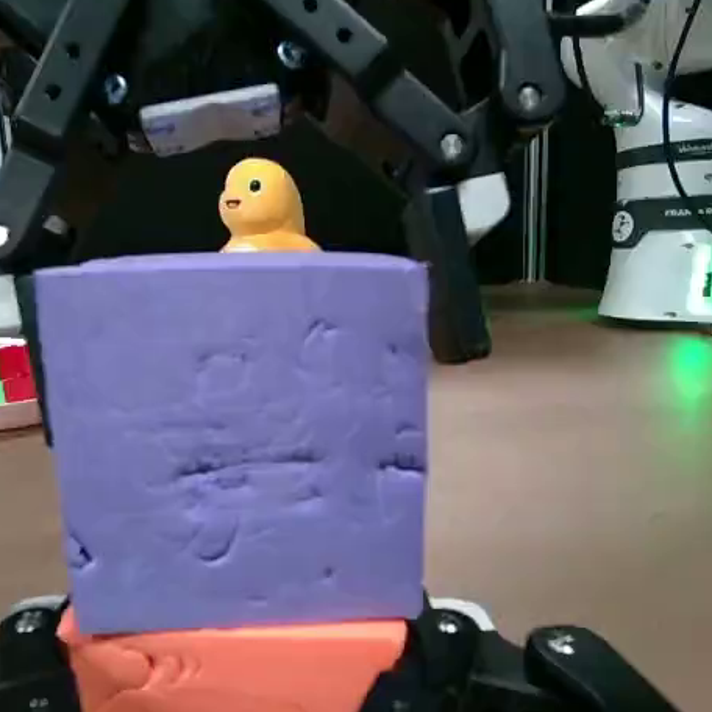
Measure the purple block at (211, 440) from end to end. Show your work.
Real span ≈ 5.9 cm
Endpoints: (55, 448), (425, 430)
Apparent span = √((425 - 55)² + (448 - 430)²) = 370 px
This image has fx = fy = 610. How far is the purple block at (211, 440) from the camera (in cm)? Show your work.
Distance from the camera = focal length × real span / apparent span = 610 × 5.9 / 370 = 9.7 cm
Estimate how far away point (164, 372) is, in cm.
9.5
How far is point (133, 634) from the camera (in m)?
0.100
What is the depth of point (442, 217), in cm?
14.0
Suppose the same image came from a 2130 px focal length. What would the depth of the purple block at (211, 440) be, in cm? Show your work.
Distance from the camera = focal length × real span / apparent span = 2130 × 5.9 / 370 = 34.0 cm
